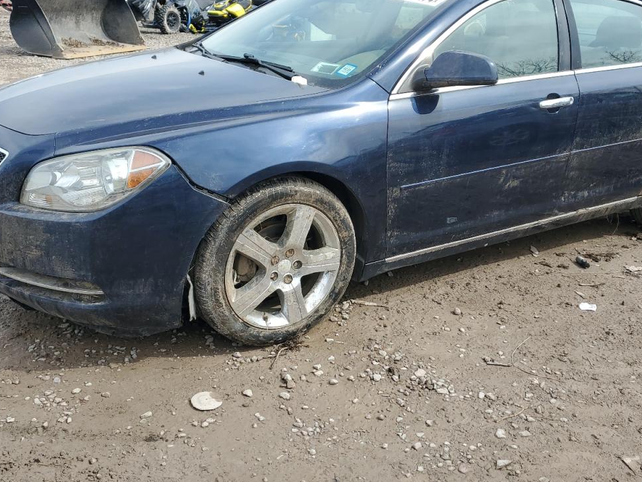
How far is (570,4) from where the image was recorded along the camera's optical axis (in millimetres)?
4009

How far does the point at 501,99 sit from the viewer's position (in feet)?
11.8

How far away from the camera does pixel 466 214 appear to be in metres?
3.71

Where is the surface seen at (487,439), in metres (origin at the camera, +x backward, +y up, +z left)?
(-2.74, -0.80, -0.67)

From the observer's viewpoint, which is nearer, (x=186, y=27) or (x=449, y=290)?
(x=449, y=290)

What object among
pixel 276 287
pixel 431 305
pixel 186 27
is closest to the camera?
pixel 276 287

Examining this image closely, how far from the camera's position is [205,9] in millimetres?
20472

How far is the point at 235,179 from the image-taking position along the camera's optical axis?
2896mm

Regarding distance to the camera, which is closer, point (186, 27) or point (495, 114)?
point (495, 114)

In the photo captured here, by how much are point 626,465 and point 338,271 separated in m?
1.51

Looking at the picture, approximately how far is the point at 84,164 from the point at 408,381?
1.66 meters

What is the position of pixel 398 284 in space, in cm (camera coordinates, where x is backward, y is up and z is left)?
(-406, -26, -46)

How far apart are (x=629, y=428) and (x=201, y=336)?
198 centimetres

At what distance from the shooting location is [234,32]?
4276mm

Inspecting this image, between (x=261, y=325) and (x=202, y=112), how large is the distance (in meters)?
1.00

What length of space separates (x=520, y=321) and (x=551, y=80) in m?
1.36

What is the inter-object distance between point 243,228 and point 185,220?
0.27 meters

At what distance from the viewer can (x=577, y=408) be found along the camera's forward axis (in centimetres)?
297

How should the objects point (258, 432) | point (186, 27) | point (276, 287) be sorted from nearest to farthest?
1. point (258, 432)
2. point (276, 287)
3. point (186, 27)

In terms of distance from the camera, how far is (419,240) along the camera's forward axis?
11.8 ft

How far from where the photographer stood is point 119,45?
13019 mm

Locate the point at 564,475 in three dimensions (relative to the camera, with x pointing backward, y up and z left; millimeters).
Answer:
(-2560, -882, -915)

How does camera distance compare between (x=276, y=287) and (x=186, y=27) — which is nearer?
(x=276, y=287)
